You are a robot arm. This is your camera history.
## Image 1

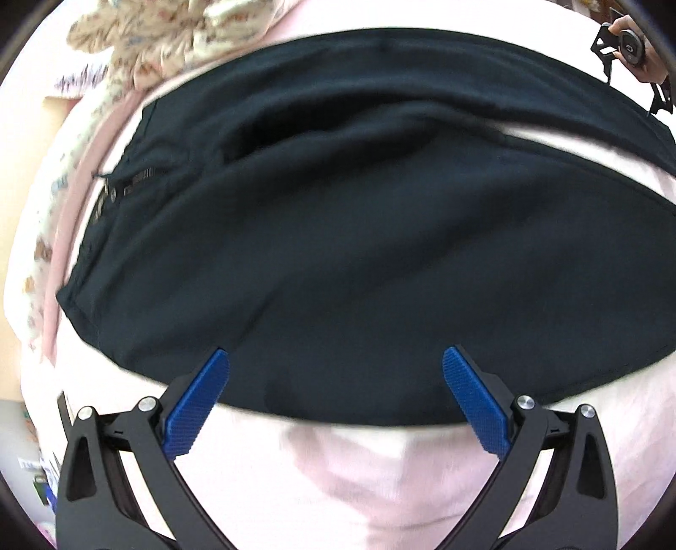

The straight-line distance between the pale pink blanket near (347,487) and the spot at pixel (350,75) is 33.6 centimetres.
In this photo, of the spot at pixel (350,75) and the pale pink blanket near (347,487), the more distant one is the spot at pixel (350,75).
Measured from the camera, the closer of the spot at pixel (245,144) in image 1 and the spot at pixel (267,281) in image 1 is the spot at pixel (267,281) in image 1.
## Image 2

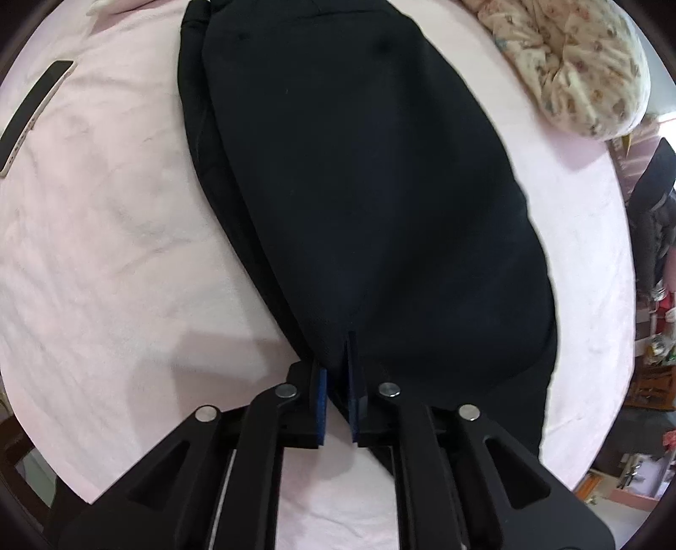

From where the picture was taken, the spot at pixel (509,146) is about 21.6 centimetres away.
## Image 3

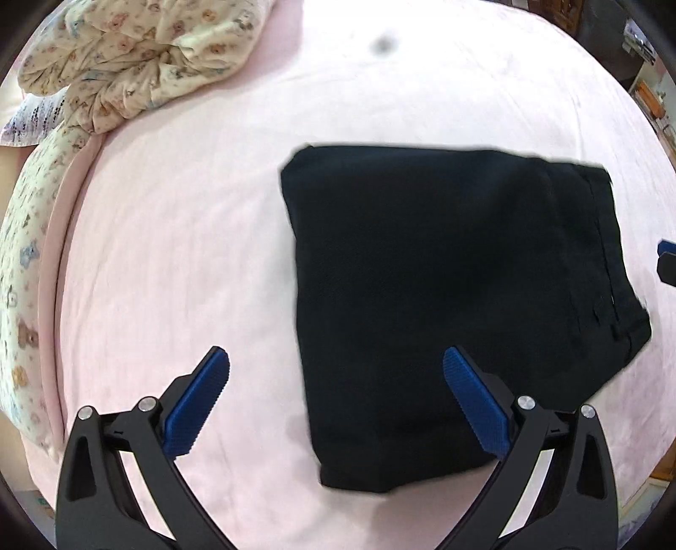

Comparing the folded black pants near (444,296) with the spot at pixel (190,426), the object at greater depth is the folded black pants near (444,296).
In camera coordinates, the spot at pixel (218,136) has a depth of 23.0 centimetres.
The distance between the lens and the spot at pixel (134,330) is 17.5 centimetres.
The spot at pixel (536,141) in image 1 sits 14.8 centimetres from the camera.
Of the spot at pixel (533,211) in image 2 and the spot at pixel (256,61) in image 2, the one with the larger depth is the spot at pixel (533,211) in image 2.
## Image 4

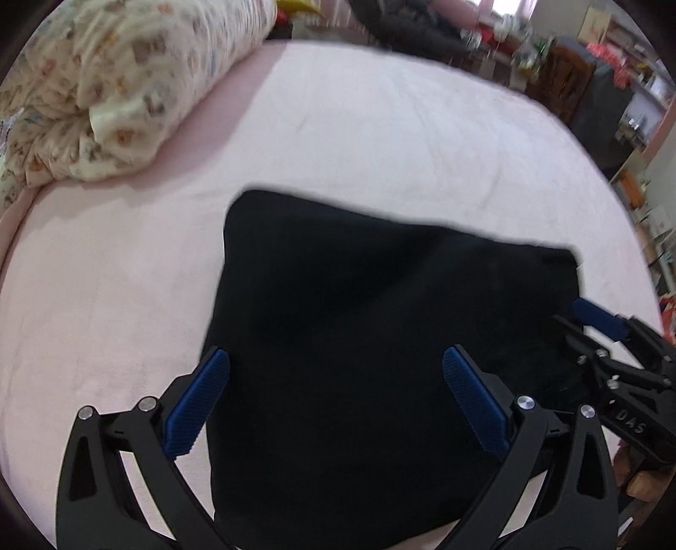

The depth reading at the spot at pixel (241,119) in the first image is 18.9 centimetres.
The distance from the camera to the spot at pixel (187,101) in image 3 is 26.0 centimetres.
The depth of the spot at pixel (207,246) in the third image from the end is 13.2 centimetres.
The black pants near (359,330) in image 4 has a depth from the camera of 14.5 centimetres.
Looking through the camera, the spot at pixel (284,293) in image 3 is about 17.5 centimetres away.
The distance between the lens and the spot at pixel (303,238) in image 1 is 15.8 centimetres.
